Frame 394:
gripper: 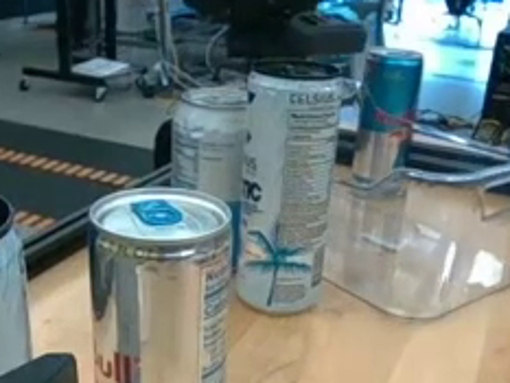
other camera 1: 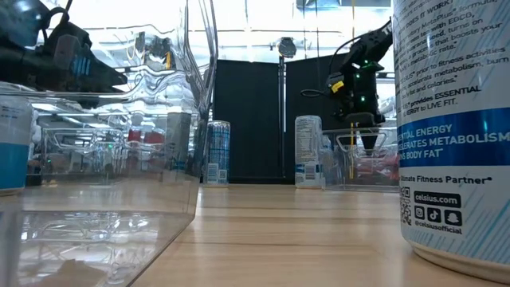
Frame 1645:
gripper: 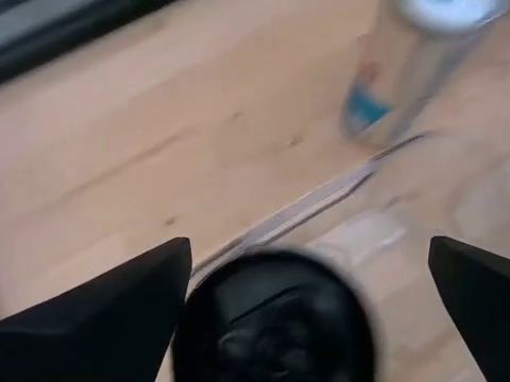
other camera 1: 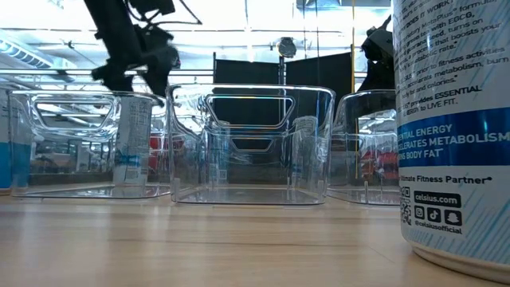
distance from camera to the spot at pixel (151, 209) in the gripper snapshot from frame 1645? 27.2 cm
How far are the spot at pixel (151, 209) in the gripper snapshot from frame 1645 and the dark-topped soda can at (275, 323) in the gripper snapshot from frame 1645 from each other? 12.6 cm
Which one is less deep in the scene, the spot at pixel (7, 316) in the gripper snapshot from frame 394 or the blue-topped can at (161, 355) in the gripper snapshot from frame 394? the spot at pixel (7, 316) in the gripper snapshot from frame 394
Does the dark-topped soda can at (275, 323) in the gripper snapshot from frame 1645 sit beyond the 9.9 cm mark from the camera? yes
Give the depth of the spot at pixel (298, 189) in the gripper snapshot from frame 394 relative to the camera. 43.7 cm
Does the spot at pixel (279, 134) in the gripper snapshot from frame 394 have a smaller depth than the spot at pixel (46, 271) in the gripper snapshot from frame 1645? no
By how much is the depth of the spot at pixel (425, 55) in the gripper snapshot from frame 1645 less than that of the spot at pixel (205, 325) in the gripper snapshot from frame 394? 10.5 cm
